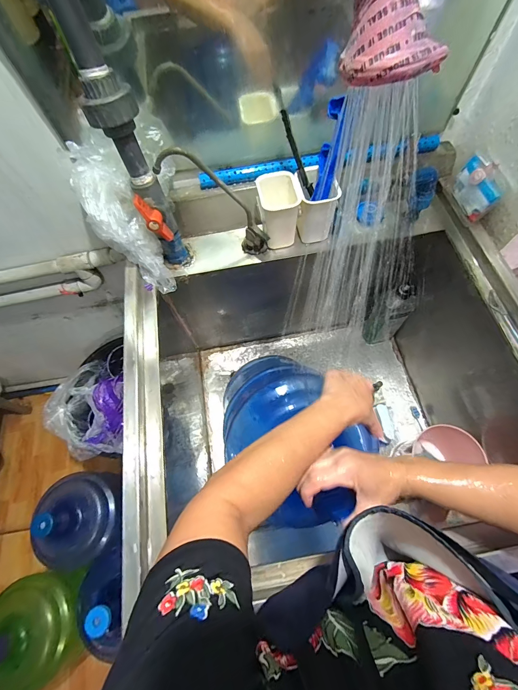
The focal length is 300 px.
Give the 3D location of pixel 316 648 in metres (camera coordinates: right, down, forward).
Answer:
(0.037, 0.199, 0.197)

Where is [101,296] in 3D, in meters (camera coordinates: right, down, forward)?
(-0.475, -0.148, 0.910)

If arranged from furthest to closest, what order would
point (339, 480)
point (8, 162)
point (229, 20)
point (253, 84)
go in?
point (253, 84) > point (229, 20) > point (8, 162) > point (339, 480)

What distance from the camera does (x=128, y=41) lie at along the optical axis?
0.461 metres

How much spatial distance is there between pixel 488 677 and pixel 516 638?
66 mm

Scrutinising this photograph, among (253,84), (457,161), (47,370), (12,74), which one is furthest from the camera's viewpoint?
(47,370)

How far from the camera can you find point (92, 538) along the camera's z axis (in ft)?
2.713

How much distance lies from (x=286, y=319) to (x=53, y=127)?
678mm

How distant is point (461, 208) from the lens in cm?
58.6

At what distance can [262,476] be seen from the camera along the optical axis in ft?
1.070

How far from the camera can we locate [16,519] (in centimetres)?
120.8

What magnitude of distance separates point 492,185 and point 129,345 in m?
0.707

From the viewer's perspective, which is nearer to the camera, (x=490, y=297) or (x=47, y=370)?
(x=490, y=297)

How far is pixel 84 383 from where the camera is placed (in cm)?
87.8

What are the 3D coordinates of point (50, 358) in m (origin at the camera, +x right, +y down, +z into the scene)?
(-0.818, 0.052, 1.180)

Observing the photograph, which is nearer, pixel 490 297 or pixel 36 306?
pixel 490 297

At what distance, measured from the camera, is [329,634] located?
20.3cm

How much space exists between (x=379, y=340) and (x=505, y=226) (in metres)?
0.400

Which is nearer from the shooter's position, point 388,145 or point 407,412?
point 388,145

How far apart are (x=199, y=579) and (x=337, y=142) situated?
26.25 inches

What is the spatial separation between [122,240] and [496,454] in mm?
994

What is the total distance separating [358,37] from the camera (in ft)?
0.655

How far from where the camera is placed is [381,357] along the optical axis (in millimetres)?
884
